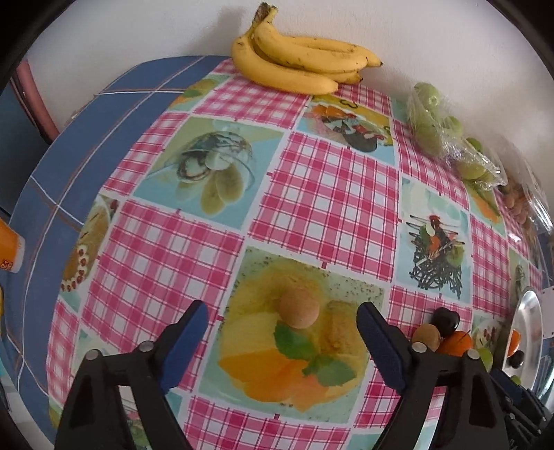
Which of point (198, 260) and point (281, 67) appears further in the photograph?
point (281, 67)

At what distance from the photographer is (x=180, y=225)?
157 mm

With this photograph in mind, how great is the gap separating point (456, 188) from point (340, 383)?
27.2cm

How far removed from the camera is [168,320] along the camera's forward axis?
13.2 centimetres

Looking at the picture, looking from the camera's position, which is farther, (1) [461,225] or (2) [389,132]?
(2) [389,132]

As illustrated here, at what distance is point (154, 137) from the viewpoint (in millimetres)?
189

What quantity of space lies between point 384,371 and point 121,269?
193 millimetres

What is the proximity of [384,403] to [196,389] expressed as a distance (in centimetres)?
14.7

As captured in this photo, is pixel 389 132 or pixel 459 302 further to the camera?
pixel 389 132

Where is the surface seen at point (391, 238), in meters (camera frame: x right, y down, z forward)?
(0.098, -0.005, 0.171)

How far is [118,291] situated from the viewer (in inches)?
5.24

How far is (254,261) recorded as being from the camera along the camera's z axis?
0.503ft

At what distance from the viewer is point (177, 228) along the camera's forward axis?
0.156 m

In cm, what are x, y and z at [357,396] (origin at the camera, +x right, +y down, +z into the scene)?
(5.8, 11.7, 12.4)

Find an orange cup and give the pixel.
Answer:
(9, 248)

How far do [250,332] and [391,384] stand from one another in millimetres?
98

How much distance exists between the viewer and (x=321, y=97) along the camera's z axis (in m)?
0.239

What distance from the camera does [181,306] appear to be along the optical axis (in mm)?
137

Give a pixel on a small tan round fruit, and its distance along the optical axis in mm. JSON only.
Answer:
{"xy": [298, 309], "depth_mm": 125}
